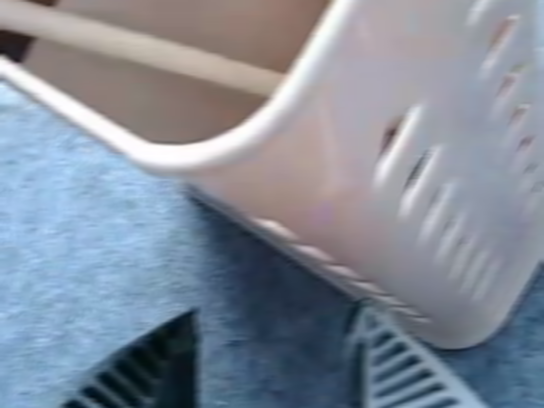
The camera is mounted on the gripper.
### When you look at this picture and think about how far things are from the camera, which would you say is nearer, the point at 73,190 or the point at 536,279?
Should be the point at 536,279.

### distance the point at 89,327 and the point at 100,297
Roughly 14 millimetres.

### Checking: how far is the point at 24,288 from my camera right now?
I'd say 312 millimetres.

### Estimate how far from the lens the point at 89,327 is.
The depth is 292 millimetres.

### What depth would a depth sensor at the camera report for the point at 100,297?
Somewhere near 295 millimetres.

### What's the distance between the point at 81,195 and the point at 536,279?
Roughly 198 millimetres in a straight line.

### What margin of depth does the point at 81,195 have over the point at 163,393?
It's 203 millimetres deeper.

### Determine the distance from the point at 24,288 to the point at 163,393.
That's roughly 222 millimetres.

